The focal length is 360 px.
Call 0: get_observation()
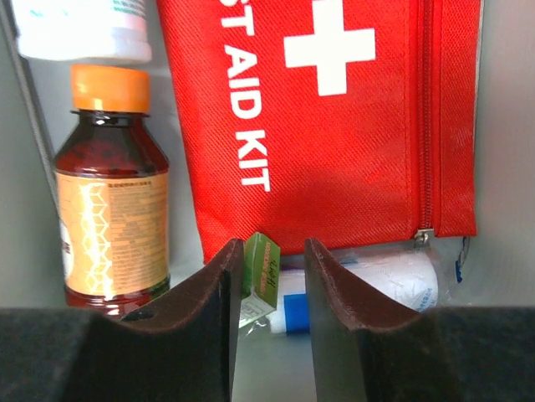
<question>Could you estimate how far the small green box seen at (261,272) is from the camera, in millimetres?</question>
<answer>150 mm.</answer>
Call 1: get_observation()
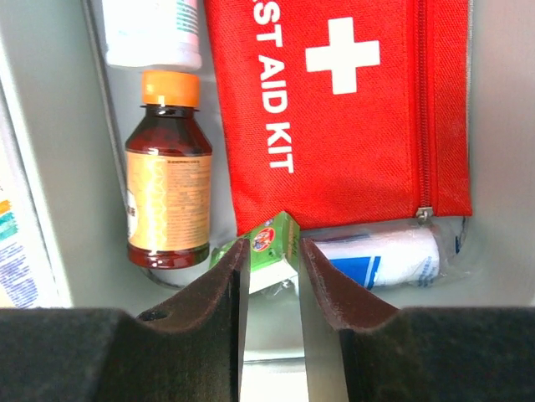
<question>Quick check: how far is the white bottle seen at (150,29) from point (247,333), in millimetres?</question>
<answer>149 mm.</answer>
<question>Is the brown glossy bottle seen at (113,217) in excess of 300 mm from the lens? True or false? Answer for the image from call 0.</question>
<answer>False.</answer>
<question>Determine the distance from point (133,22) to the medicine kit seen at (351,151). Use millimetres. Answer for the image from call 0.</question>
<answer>98 mm.</answer>
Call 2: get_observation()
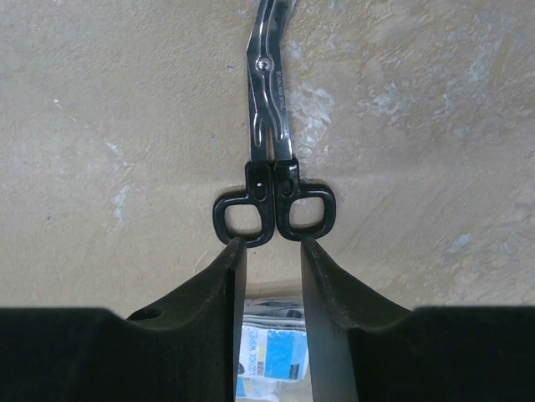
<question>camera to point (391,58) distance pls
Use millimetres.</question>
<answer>155 mm.</answer>
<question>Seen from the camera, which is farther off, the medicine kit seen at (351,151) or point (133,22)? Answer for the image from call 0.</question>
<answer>The medicine kit seen at (351,151).</answer>
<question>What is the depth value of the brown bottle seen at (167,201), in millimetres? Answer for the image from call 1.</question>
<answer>181 mm.</answer>
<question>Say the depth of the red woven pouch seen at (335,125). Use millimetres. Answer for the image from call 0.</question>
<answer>156 mm.</answer>
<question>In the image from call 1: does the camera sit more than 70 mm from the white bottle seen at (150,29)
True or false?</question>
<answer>True.</answer>
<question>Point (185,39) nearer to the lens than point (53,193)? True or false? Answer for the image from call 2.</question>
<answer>True.</answer>
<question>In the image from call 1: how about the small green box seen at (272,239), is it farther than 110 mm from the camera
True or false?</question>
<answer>True.</answer>
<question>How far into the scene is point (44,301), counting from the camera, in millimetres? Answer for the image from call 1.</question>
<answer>161 mm.</answer>
